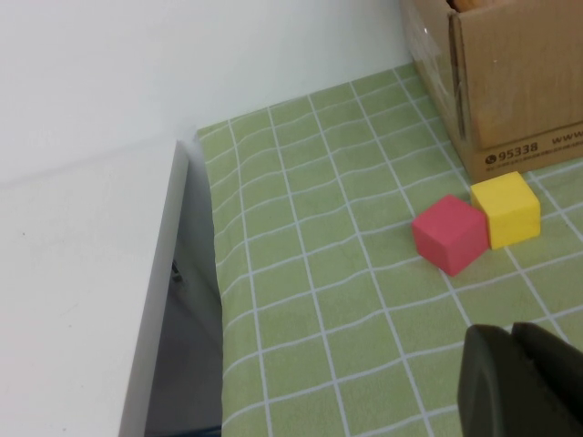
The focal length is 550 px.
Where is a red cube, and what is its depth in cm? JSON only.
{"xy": [450, 232], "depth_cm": 41.1}
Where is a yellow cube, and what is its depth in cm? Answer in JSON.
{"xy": [511, 207], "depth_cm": 41.1}
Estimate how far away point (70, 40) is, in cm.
63.6
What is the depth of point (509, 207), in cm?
41.2
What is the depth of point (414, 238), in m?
0.469
